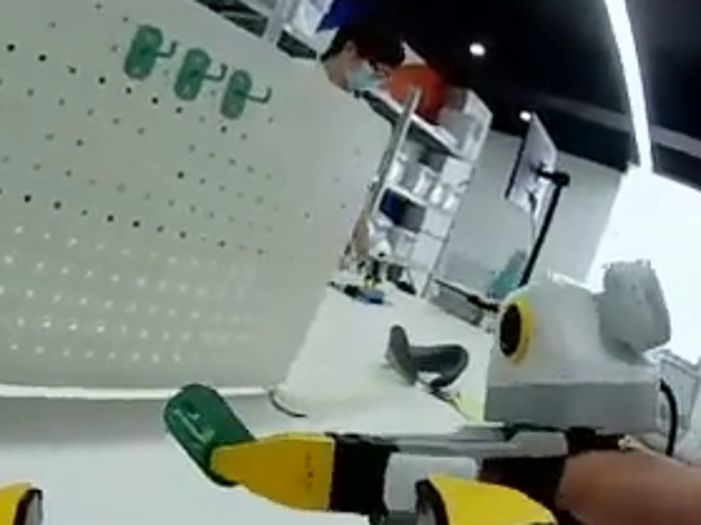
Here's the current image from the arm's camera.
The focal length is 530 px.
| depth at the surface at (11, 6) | 27.4 centimetres |
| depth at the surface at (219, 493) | 41.0 centimetres |
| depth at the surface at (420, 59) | 477.7 centimetres |
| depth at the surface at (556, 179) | 215.2 centimetres |
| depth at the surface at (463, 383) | 113.2 centimetres |
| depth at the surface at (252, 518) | 39.8 centimetres |
